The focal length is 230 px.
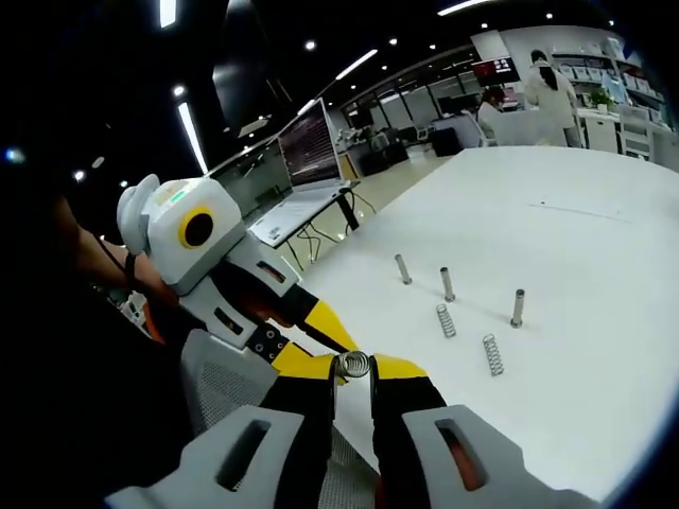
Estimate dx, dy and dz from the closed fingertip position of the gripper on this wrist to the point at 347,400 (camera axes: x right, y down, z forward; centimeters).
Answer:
(-0.5, 12.1, 12.4)

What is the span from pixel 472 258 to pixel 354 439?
0.340 metres

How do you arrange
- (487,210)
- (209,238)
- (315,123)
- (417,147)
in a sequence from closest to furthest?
(209,238) → (487,210) → (315,123) → (417,147)

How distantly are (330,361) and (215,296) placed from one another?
97 mm

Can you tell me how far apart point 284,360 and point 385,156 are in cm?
528.7

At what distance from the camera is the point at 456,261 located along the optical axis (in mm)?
372

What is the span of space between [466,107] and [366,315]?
5.344m

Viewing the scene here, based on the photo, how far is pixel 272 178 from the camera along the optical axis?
565.8cm

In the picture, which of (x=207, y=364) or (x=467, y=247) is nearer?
(x=207, y=364)

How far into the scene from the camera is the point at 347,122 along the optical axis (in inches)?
204.12

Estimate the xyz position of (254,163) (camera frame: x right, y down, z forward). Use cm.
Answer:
(-258.8, -261.4, 538.3)

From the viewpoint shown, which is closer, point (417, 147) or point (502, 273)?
point (502, 273)

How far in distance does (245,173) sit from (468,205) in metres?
6.191

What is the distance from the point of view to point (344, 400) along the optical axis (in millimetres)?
251

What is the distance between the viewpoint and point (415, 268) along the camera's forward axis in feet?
1.344

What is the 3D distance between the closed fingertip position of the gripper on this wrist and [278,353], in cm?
4.8

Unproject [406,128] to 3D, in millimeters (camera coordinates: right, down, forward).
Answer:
(1428, -3194, 4716)

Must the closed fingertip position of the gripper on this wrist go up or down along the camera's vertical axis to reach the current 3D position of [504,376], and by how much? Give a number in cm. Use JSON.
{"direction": "down", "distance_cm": 6.9}

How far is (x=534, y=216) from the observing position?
1.147ft

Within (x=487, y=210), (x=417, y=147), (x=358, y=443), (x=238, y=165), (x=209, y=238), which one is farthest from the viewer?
(x=238, y=165)

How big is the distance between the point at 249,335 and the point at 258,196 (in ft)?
20.623

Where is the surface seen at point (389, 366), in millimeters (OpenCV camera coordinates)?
(19, 49, 93)

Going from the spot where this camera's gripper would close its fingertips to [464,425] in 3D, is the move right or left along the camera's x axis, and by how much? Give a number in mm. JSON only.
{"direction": "right", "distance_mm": 30}

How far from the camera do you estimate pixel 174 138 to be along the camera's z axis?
296.3 centimetres

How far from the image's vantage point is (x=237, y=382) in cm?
24.4

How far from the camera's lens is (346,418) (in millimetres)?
227

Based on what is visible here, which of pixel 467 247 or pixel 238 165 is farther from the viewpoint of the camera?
pixel 238 165
